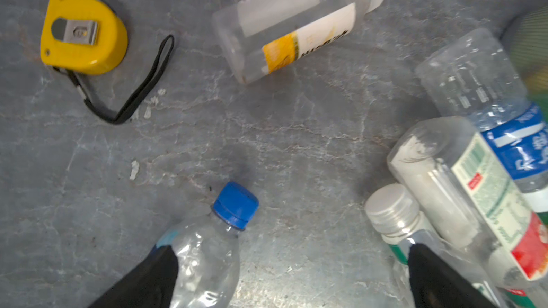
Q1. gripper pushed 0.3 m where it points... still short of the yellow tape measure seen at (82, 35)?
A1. No

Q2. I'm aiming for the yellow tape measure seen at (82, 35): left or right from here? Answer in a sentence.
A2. For alignment with the yellow tape measure seen at (82, 35), the direction of travel is left.

